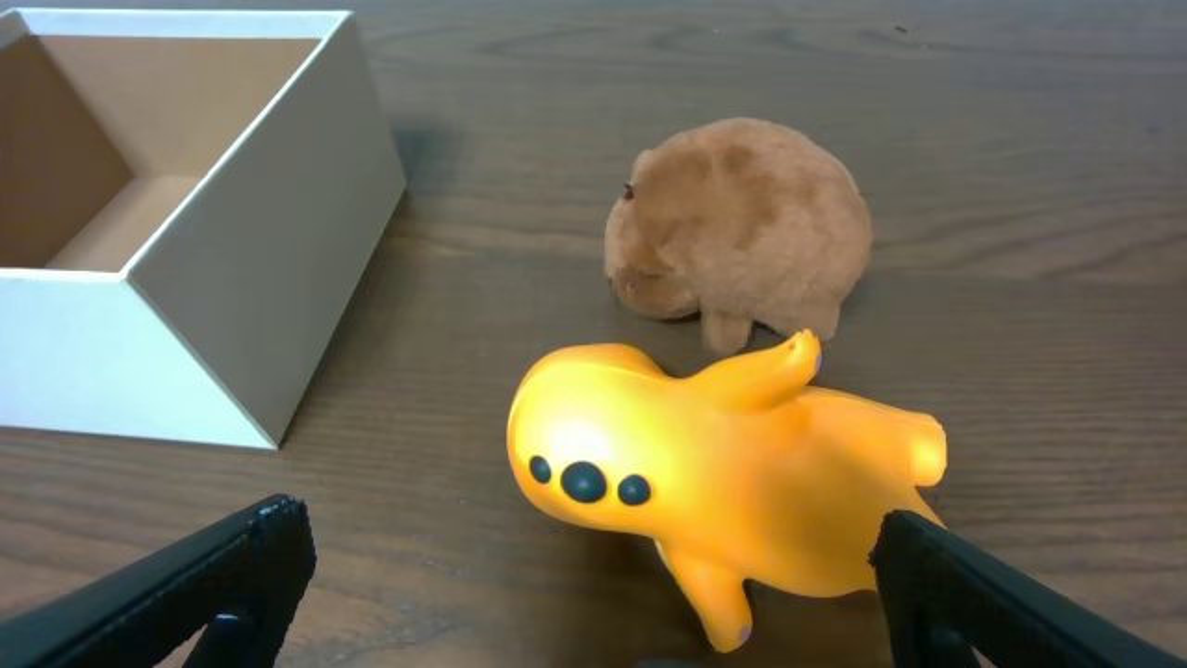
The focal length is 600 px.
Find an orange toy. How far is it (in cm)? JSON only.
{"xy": [739, 464], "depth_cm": 17.2}
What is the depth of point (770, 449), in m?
0.171
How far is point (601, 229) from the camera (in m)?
0.331
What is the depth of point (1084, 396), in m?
0.251
